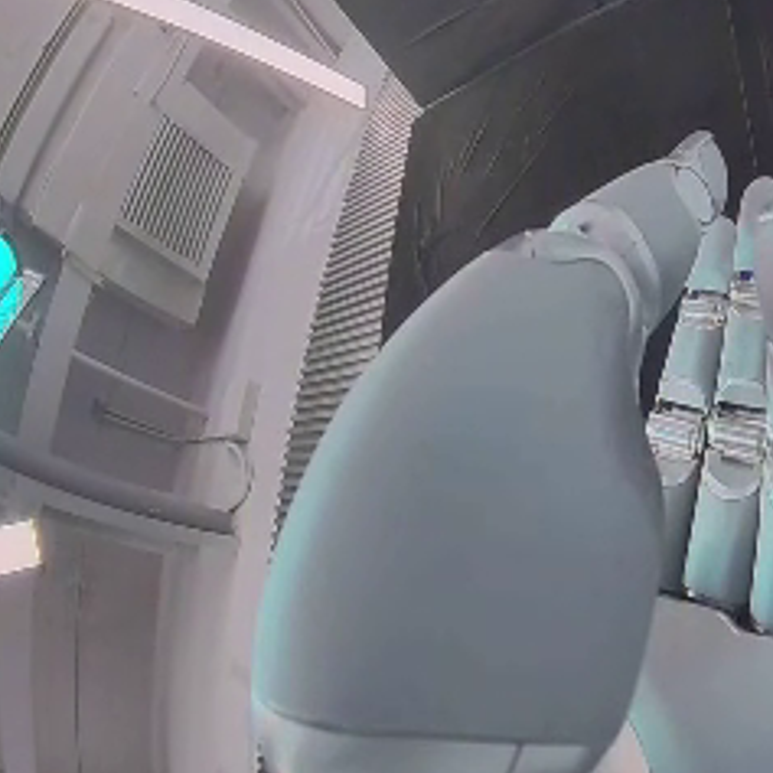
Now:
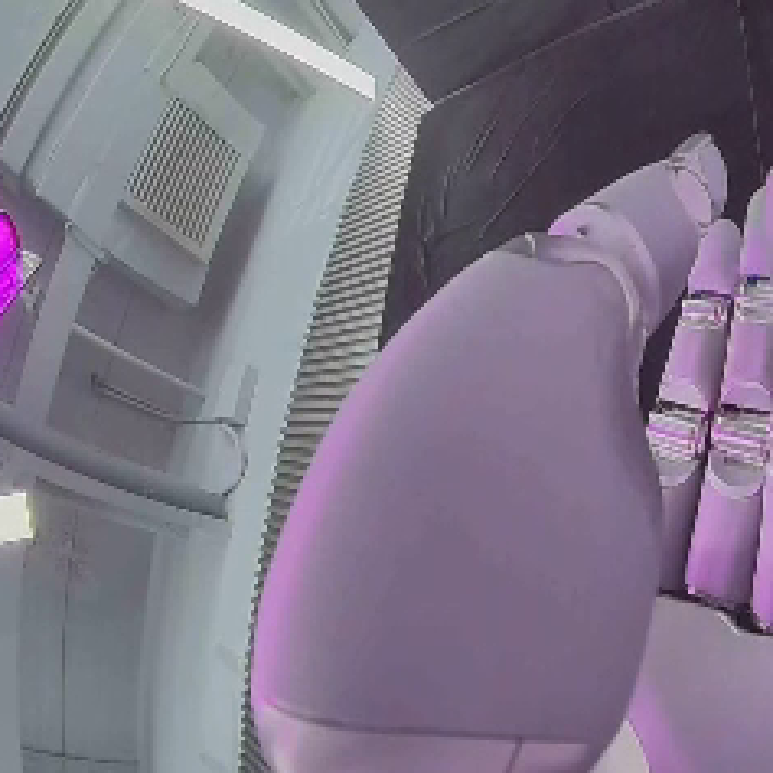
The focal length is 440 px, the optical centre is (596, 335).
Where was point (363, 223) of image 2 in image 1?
[359, 231]
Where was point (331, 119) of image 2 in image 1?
[322, 130]
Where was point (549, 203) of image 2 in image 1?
[543, 201]
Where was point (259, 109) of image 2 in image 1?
[250, 125]
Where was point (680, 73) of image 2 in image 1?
[668, 62]
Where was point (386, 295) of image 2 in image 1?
[385, 301]
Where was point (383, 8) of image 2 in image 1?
[371, 16]
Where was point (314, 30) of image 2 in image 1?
[302, 43]
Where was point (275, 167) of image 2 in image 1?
[269, 183]
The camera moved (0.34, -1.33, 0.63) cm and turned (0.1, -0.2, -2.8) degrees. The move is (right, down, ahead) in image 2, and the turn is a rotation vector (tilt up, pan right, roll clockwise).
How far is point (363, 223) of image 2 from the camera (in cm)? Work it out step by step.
Same point in image 1: (359, 231)
Lens distortion: too large to triangulate
Depth by eye: about 128.7 cm
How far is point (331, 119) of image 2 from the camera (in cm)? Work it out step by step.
Same point in image 1: (322, 130)
Lens distortion: too large to triangulate
Depth by eye: about 167.4 cm
